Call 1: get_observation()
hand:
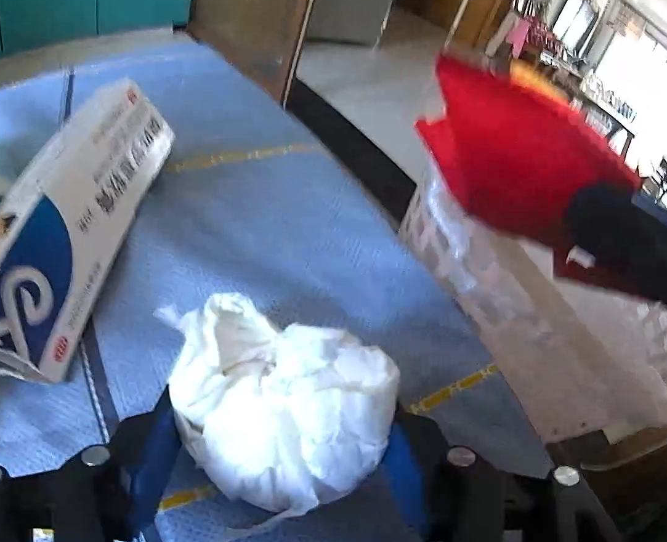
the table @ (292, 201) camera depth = 0.200 m.
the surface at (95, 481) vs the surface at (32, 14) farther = The surface at (32, 14).
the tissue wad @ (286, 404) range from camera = 0.090 m.
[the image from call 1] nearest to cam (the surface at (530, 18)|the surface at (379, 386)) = The surface at (379, 386).
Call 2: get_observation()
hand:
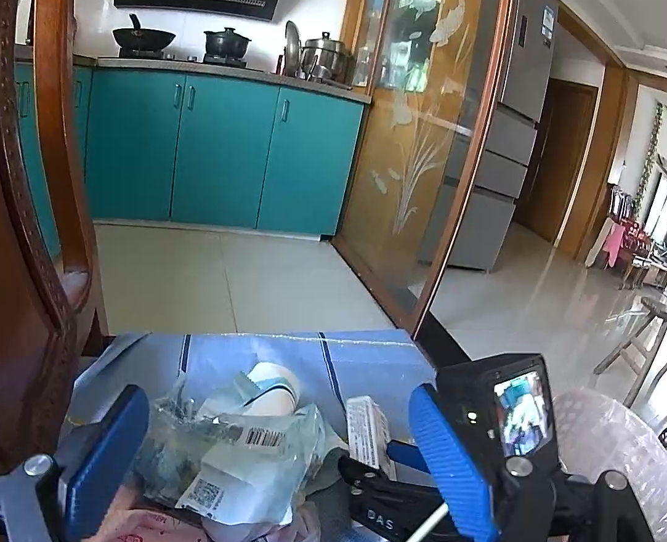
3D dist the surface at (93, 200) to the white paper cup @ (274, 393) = 1.638 m.
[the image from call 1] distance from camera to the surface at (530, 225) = 0.088 m.
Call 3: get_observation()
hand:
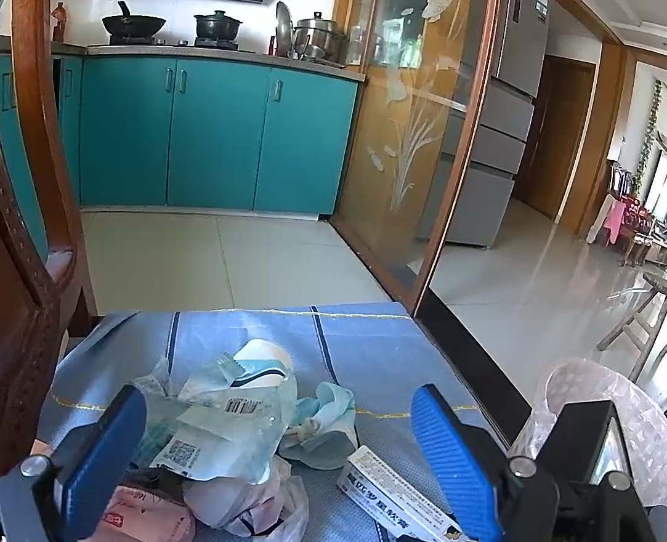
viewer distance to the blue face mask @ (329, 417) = 0.270 m.
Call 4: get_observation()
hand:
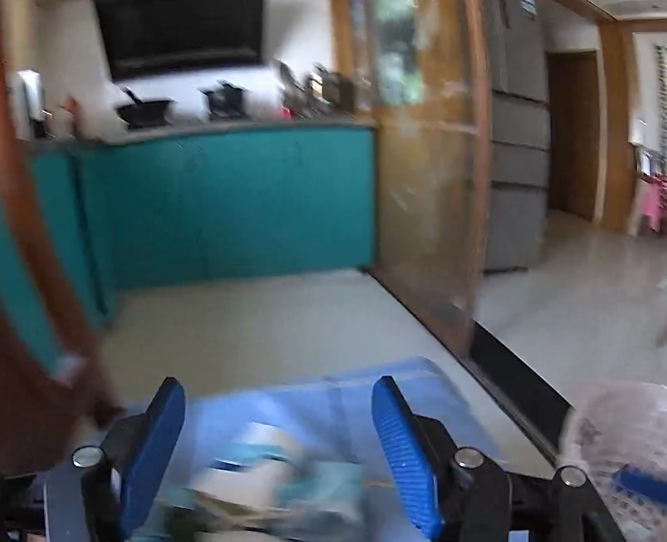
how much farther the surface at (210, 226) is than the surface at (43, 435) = 1.469 m.
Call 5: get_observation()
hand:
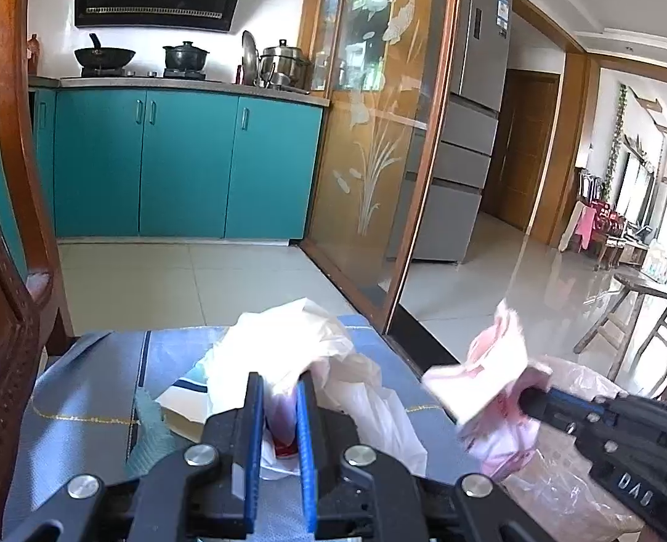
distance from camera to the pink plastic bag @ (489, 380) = 0.151 m.
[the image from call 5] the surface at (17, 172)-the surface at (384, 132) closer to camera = The surface at (17, 172).
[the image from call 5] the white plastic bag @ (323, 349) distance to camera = 0.131 m.
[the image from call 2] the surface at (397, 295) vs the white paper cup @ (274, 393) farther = The surface at (397, 295).
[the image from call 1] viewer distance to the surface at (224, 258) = 0.164 m.
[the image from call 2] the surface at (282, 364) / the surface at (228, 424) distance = 0.201 m.
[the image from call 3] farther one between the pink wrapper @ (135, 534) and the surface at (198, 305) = The surface at (198, 305).
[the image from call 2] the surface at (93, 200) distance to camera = 1.479 m.
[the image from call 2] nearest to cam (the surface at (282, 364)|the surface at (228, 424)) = The surface at (228, 424).
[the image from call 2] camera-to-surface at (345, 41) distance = 1.970 m.
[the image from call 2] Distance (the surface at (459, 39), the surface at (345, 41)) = 1.063 m.
